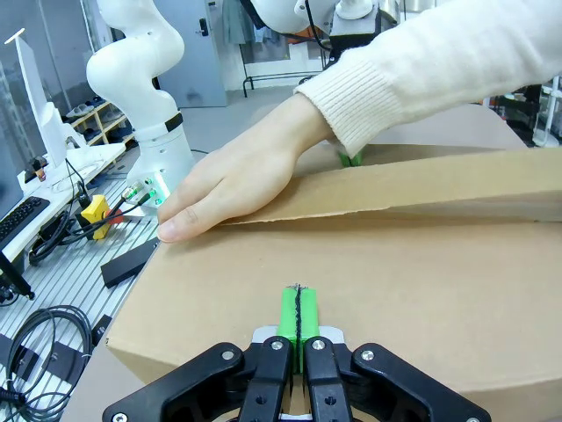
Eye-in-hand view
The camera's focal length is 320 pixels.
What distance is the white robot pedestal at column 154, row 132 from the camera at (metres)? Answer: I'd estimate 0.619 metres.
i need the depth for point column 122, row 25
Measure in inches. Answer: Its depth is about 19.6 inches.
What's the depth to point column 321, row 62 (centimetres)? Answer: It's 356.9 centimetres away.
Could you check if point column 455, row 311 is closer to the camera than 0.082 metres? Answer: no
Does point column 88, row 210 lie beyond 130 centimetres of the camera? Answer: no
